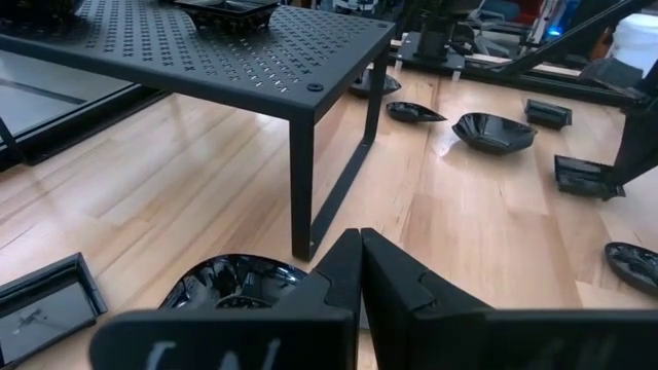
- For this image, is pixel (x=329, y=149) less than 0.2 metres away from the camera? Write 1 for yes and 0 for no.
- 0
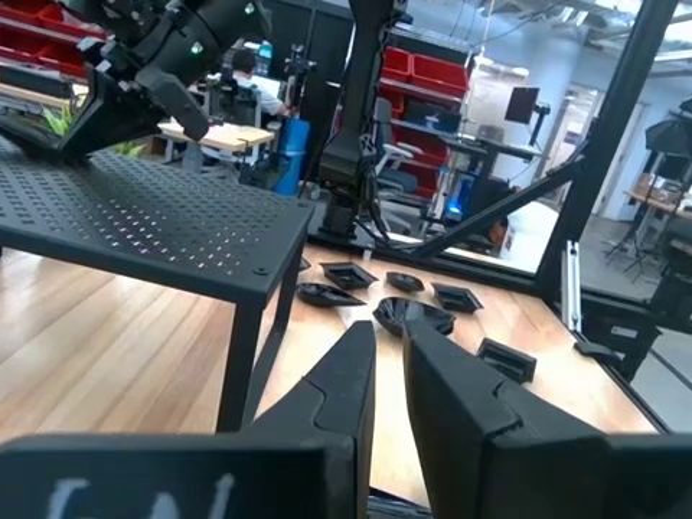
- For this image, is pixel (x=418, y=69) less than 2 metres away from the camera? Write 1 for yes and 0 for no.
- 0
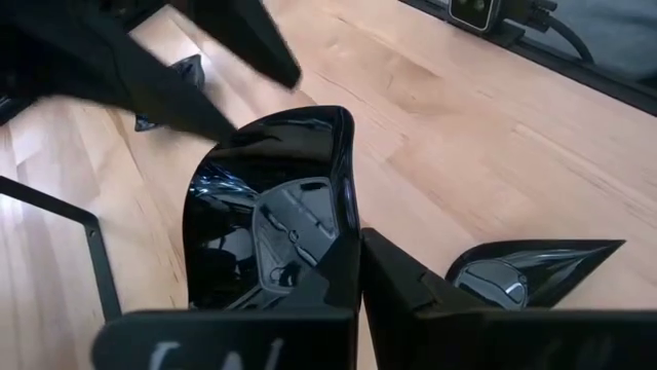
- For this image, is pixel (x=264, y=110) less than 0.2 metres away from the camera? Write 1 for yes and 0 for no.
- 0
